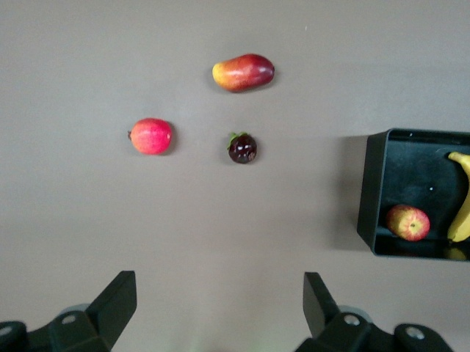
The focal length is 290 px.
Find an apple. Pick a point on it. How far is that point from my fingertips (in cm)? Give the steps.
Where the fingertips would meet: at (219, 286), depth ≈ 16.4 cm
Apple: at (407, 221), depth ≈ 56.0 cm
Forward = object depth - fingertip depth = 56.0 - 16.4 = 39.6 cm
Right of the fingertips ≈ 34.7 cm
Down from the fingertips ≈ 2.3 cm
Total distance = √(forward² + right² + down²) = √(39.6² + 34.7² + 2.3²) = 52.7 cm
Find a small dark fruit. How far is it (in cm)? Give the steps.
Location: (242, 146)
Edges: (242, 132), (242, 163)
Apparent size = 163 - 132 = 31 px
Physical size ≈ 6.4 cm
Depth = focal length · physical size / apparent size = 290 · 6.4 / 31 = 59.9 cm
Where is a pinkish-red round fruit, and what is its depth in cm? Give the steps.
Location: (150, 133)
Edges: (128, 136), (171, 136)
Apparent size = 171 - 128 = 43 px
Physical size ≈ 8.3 cm
Depth = focal length · physical size / apparent size = 290 · 8.3 / 43 = 56.0 cm
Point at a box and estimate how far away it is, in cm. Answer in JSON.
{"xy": [408, 170], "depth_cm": 61.2}
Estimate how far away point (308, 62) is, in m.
0.591
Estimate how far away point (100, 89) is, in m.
0.612
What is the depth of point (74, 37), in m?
0.599
